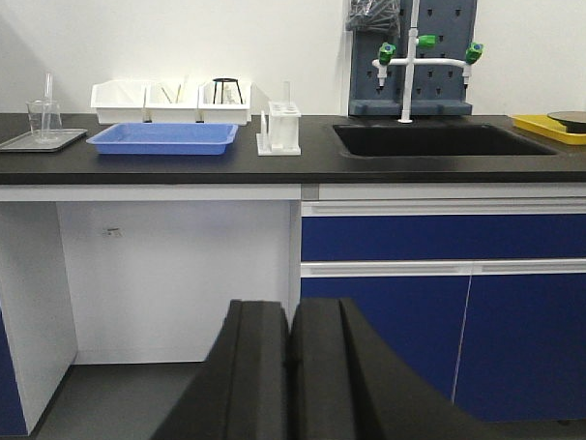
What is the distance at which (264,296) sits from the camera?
1.50m

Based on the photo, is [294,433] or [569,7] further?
[569,7]

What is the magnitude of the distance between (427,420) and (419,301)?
43.03 inches

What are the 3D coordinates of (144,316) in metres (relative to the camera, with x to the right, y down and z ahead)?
(-0.464, 0.303, 1.511)

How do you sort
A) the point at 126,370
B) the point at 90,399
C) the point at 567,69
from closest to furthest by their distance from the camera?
the point at 90,399 < the point at 126,370 < the point at 567,69

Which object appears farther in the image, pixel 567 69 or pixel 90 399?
pixel 567 69

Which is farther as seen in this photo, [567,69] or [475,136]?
[567,69]

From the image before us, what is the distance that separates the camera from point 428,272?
3.592ft

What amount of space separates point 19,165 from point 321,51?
1011 mm

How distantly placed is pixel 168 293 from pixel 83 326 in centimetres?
29.2

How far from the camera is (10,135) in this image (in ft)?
4.17

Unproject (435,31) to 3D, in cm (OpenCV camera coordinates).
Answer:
(46.8, -62.0, 157.5)

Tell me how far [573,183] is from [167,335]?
1202 millimetres

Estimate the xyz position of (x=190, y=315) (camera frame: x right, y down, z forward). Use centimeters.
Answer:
(-32.4, 30.2, 151.7)

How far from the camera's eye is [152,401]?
1.44 m

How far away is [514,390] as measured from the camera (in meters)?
1.22

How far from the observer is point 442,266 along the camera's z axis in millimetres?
1092

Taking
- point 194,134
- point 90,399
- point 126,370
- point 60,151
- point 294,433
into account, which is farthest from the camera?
point 126,370

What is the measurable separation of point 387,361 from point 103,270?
148.2 cm

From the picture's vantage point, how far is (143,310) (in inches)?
59.18

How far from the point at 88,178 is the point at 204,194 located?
23.0 cm

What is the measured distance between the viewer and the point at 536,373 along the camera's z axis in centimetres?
120.5

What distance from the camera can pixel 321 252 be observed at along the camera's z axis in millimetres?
1064
